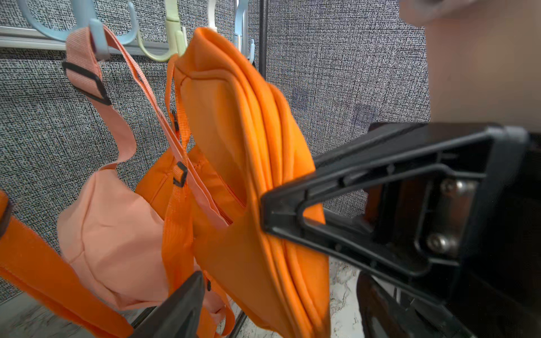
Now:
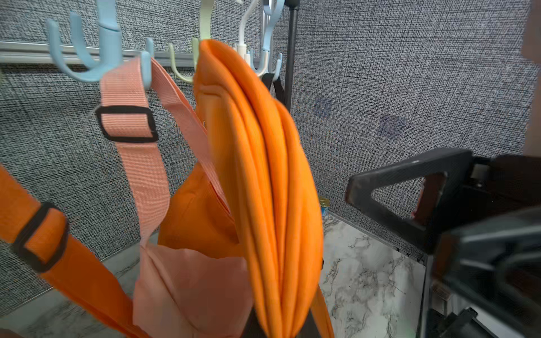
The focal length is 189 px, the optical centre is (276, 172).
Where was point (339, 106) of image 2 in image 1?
[315, 98]
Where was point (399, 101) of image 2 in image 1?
[370, 91]
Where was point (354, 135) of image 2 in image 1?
[331, 125]
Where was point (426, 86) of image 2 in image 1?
[393, 76]
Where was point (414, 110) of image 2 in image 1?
[384, 98]
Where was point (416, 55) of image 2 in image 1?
[383, 46]
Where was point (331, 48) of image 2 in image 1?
[305, 40]
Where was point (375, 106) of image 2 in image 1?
[348, 96]
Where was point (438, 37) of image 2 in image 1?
[401, 29]
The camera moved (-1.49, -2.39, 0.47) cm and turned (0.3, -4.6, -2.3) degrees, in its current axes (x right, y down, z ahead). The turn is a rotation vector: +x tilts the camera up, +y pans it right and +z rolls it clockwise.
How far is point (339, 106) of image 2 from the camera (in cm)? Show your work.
Match in image 1: (315, 98)
Lens distortion: small
Without the rotation = (315, 98) rotated by (-0.3, 4.6, 2.3) degrees = (334, 100)
Disparity in y = 100 - 106 = -6 px, too small to triangulate
Depth ≈ 63.0 cm
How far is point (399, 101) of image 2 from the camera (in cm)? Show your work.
Match in image 1: (370, 91)
Lens distortion: small
Without the rotation = (370, 91) rotated by (-0.3, 4.6, 2.3) degrees = (393, 93)
Disparity in y = 93 - 101 = -8 px, too small to triangulate
Depth ≈ 52.8 cm
